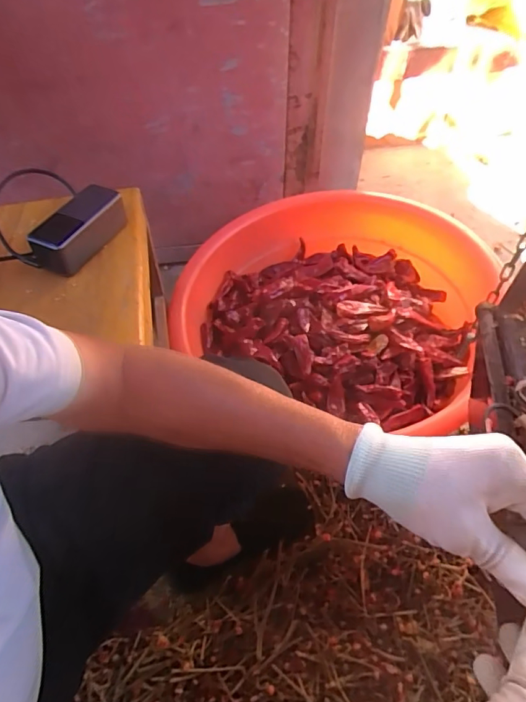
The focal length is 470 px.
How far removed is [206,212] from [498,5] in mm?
895

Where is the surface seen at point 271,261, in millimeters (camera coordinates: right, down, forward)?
(18, -194, 1017)

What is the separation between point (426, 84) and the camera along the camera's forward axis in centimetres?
125.0

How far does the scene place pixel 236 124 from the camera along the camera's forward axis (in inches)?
36.14

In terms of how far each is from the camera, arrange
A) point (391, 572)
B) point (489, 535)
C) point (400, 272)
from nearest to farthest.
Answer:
point (489, 535) < point (391, 572) < point (400, 272)

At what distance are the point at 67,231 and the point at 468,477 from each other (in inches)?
20.38

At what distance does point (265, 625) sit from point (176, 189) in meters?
0.84

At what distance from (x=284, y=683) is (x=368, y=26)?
1128 mm

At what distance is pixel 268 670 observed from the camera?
0.65 m

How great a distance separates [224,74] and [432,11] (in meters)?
0.60

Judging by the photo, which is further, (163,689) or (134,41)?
(134,41)

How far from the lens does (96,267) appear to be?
0.60 meters

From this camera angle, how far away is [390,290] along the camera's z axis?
0.86 meters

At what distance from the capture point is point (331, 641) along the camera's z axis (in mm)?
640

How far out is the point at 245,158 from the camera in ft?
3.21

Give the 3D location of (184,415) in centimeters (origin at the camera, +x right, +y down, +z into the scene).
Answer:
(-6.0, 4.9, 35.9)

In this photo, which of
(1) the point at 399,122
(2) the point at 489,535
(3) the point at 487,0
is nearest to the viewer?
(2) the point at 489,535

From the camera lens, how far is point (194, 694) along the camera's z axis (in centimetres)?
63.2

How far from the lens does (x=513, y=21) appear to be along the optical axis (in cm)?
117.4

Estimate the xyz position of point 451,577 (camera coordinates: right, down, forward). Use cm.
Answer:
(28.3, 34.0, 70.5)

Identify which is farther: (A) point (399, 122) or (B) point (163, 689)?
(A) point (399, 122)

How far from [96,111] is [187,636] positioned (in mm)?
894
